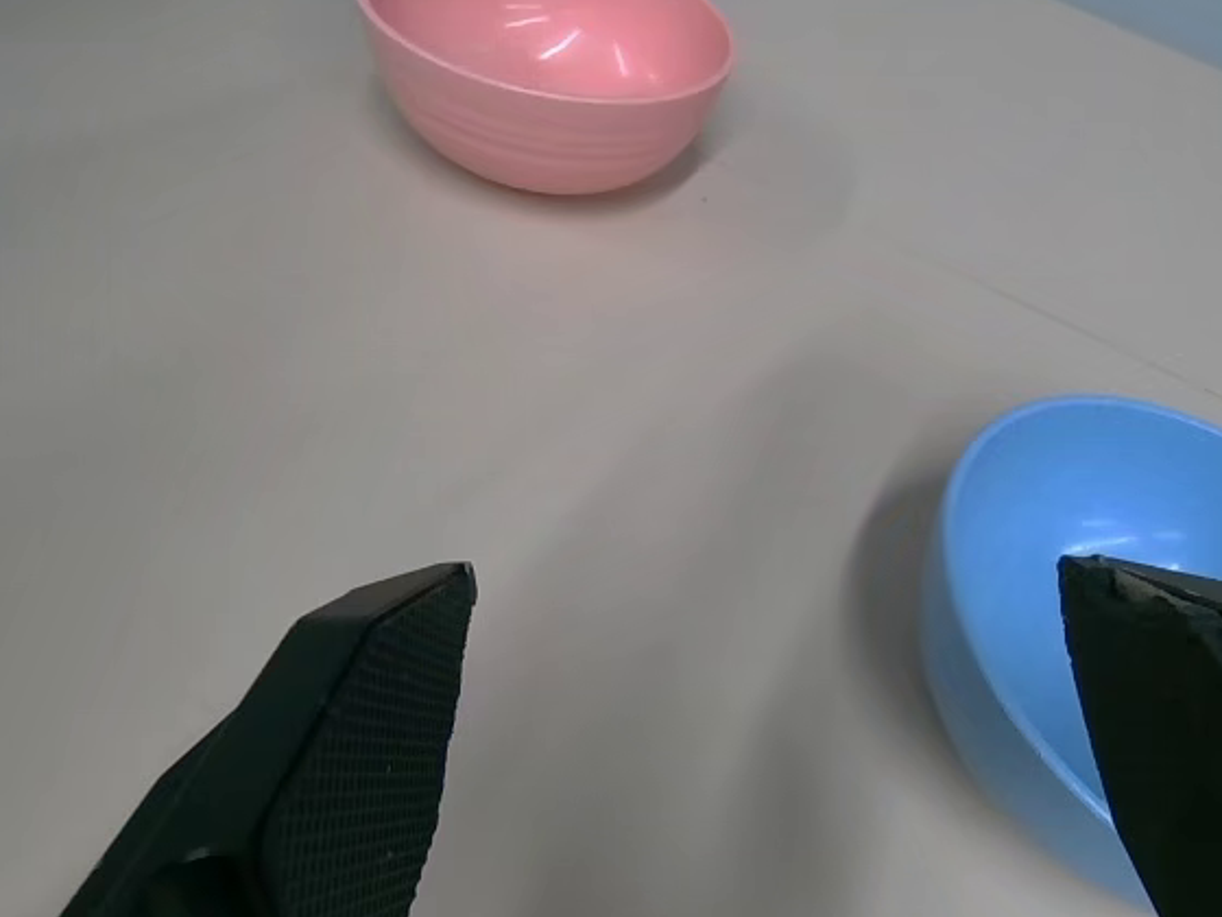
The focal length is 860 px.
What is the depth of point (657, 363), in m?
0.28
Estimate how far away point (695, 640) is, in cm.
21.5
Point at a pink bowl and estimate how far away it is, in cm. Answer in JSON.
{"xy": [546, 70], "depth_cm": 35.1}
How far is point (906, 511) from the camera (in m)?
0.26
